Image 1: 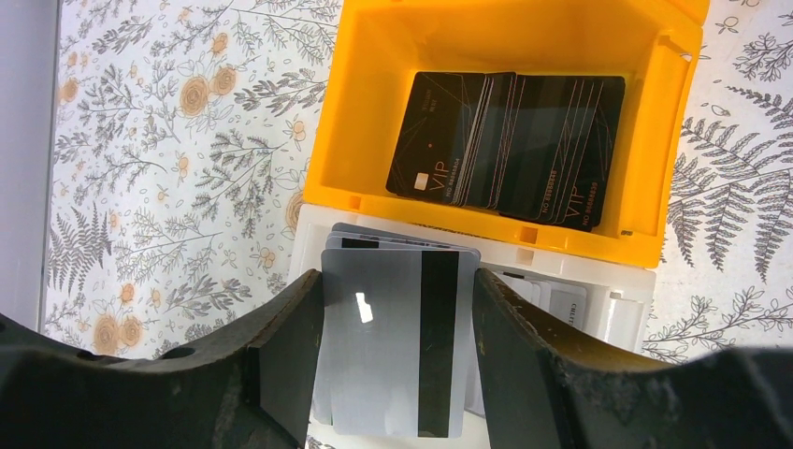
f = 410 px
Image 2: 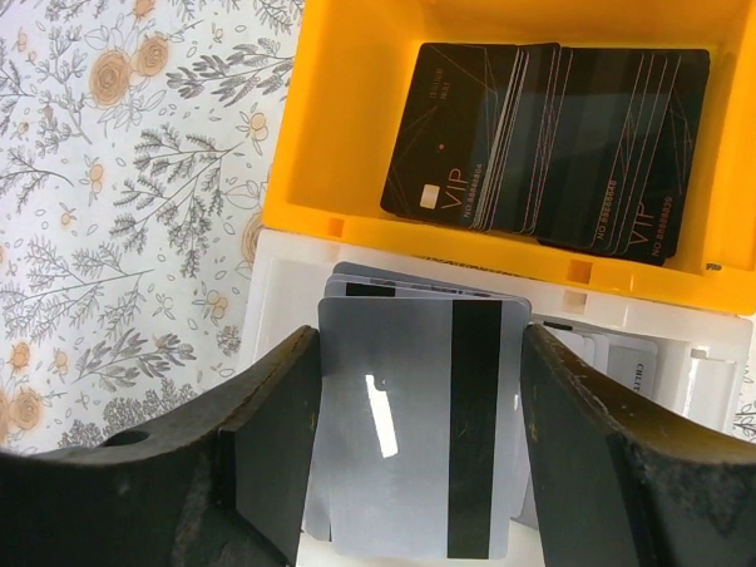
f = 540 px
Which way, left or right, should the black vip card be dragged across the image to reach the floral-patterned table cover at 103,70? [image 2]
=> left
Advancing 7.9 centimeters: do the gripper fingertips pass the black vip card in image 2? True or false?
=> False.
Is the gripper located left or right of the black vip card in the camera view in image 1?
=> left
